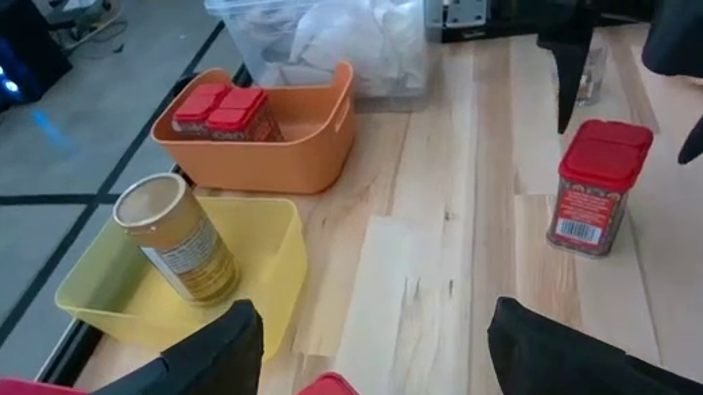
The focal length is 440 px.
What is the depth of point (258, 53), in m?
0.526
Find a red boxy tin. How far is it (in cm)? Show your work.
Pixel: (607, 150)
Edges: (569, 249), (617, 123)
Size in the image = sqrt((617 - 569)**2 + (249 - 123)**2) = 135 px
Actual size ~ 10.0 cm
Distance = focal length * actual size / size in the image = 440 * 10.0 / 135 = 32.6 cm
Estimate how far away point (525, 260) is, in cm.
36.1
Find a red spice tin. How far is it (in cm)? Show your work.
Pixel: (242, 122)
Edges: (211, 114), (271, 114)
Size in the image = 271 - 211 = 60 px
Actual size ~ 6.4 cm
Distance = focal length * actual size / size in the image = 440 * 6.4 / 60 = 46.9 cm
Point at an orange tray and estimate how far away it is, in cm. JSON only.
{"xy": [293, 166], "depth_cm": 43.3}
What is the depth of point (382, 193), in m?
0.449
